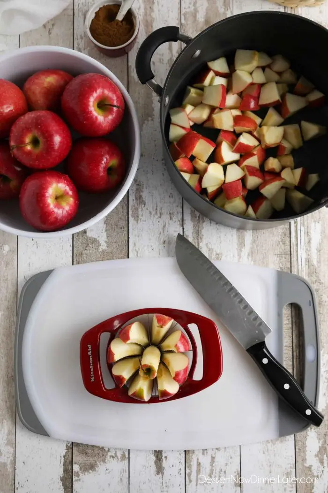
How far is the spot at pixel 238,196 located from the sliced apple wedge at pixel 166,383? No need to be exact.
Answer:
249 millimeters
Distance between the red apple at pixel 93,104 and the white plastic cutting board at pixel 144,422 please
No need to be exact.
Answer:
418 millimeters
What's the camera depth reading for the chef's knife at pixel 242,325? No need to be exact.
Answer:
804 millimeters
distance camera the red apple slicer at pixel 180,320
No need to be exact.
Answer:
790 millimeters
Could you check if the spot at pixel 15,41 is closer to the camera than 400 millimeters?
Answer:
Nope
